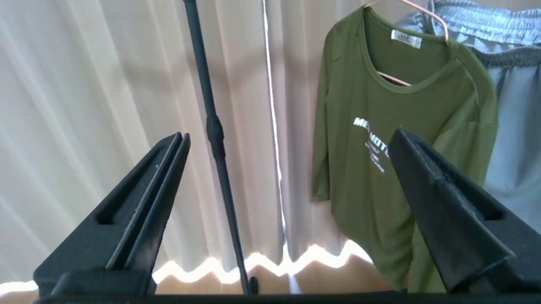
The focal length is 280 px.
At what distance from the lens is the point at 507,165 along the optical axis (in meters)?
0.43

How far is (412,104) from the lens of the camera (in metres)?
0.42

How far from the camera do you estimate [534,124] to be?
401 mm

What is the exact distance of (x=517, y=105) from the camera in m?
0.40

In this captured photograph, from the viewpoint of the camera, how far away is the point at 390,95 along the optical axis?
44.8cm

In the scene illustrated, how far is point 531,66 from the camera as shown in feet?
1.26

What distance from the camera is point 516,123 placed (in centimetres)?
41.0

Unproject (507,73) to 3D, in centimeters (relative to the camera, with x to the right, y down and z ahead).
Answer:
(35.2, -11.5, 39.5)

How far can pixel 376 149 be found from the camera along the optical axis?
0.50m

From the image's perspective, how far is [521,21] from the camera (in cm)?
41.1
